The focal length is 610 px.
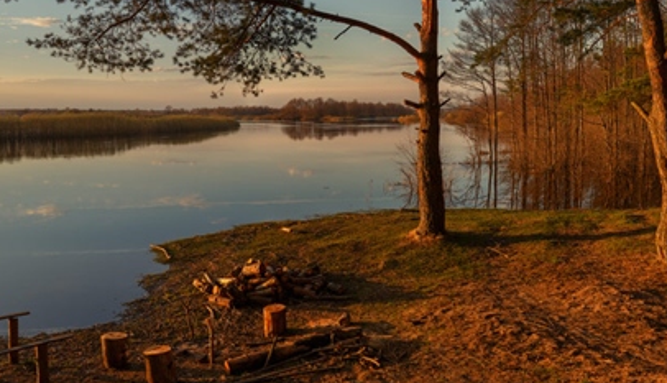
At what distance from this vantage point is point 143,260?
1244 centimetres

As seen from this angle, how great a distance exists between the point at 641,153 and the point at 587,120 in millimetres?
2712

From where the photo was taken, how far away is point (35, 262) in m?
12.5

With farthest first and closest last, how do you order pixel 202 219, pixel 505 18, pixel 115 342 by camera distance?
pixel 505 18, pixel 202 219, pixel 115 342

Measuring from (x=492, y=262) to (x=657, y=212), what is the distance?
11.7 feet

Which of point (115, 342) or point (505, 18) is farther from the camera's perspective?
point (505, 18)

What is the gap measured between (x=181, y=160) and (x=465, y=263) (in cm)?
2749

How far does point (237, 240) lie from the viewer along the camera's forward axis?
12771mm

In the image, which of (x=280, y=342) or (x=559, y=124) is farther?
(x=559, y=124)

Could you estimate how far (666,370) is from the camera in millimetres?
5048

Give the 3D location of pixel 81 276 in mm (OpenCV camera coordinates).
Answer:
(-4775, 1589, 11371)

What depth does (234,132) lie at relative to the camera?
236ft

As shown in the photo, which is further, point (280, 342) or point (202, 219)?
point (202, 219)

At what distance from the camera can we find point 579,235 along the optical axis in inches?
384

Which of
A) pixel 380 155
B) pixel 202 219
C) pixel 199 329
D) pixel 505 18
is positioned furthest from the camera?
pixel 380 155

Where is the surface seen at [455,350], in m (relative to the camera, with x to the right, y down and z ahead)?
(1.15, 1.51, 6.03)

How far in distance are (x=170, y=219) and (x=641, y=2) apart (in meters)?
13.1

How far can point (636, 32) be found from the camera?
18904 mm

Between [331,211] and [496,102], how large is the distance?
15.9 meters

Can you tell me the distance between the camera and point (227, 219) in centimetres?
1694

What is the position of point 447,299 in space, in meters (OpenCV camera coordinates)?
(1.39, 1.33, 7.78)

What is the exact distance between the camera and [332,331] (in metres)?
6.72

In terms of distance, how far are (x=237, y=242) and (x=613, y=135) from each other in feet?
55.6
